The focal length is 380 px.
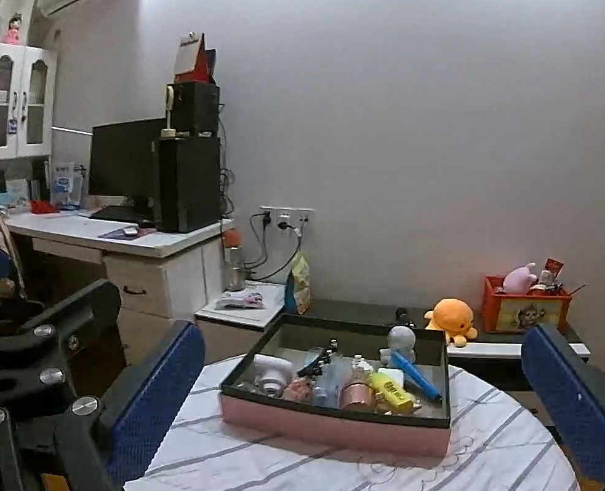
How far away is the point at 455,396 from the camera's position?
18.83 inches

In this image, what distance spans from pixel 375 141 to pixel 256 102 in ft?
1.793

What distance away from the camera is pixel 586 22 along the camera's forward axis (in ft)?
3.385

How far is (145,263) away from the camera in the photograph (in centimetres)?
123.0

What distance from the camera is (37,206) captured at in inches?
72.80

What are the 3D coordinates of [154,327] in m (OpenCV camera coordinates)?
(-0.548, 0.303, 1.297)

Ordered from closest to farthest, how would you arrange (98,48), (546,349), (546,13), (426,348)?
(546,349) → (426,348) → (546,13) → (98,48)

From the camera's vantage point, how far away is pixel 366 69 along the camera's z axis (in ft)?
4.524

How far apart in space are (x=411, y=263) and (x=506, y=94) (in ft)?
2.583

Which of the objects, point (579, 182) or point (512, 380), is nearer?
point (512, 380)

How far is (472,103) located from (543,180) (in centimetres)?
42.2

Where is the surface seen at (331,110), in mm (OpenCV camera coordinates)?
(108, -541, 1460)

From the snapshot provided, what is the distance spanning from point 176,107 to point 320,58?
0.617m

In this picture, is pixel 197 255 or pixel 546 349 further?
pixel 197 255

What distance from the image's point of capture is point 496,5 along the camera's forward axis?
3.773 feet

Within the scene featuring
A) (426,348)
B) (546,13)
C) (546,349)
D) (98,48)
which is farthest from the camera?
(98,48)

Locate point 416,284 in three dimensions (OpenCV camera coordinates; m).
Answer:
(0.467, 0.166, 1.510)

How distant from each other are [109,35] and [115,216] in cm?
108.4

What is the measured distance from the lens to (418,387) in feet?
1.665

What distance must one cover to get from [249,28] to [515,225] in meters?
1.424

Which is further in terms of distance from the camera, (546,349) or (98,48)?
(98,48)

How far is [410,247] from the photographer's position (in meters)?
1.486

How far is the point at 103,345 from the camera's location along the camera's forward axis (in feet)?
6.223
